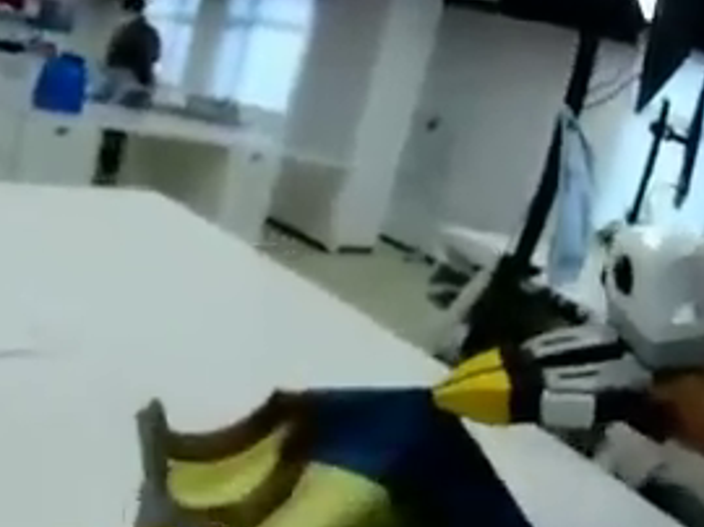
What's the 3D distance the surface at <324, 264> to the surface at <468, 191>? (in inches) My estimate is 60.4 inches.
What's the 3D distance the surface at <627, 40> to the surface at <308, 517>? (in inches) My estimate is 188.8 inches.
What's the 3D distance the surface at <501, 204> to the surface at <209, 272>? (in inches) My estimate is 158.3 inches.
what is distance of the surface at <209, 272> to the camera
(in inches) It's about 31.6 inches away.
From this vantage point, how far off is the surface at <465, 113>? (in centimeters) That's 469.2 centimeters.
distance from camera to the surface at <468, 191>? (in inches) I'd say 184.0 inches.
